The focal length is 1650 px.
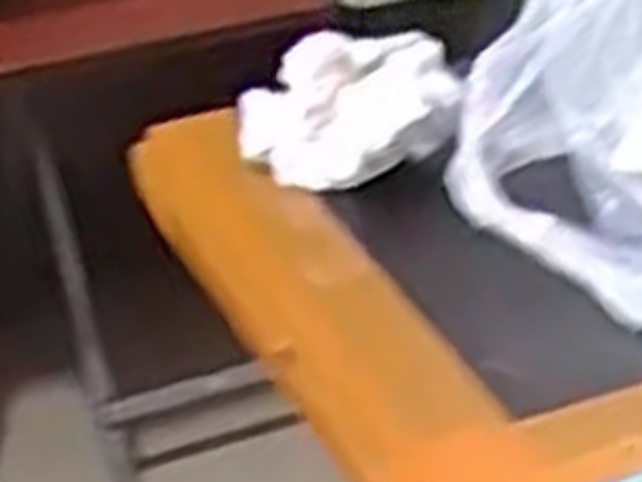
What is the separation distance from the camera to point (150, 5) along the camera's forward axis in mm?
1800

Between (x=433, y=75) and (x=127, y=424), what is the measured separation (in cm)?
129.3

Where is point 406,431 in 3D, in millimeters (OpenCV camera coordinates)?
(29, 64, 558)

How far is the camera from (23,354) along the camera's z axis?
256.8 cm

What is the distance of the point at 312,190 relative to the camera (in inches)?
27.91

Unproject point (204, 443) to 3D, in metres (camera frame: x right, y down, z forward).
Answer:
(-0.132, 0.232, 1.946)

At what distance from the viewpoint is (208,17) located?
1808 millimetres

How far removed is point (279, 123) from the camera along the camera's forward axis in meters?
0.730

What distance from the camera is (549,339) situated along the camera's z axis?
0.599 m

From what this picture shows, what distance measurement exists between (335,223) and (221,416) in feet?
4.111

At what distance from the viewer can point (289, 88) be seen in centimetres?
73.1

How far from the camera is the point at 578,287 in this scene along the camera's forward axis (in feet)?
1.966

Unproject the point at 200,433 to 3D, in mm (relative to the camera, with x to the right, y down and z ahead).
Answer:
(-137, 220, 1947)

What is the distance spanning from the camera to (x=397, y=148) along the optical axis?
0.692 meters
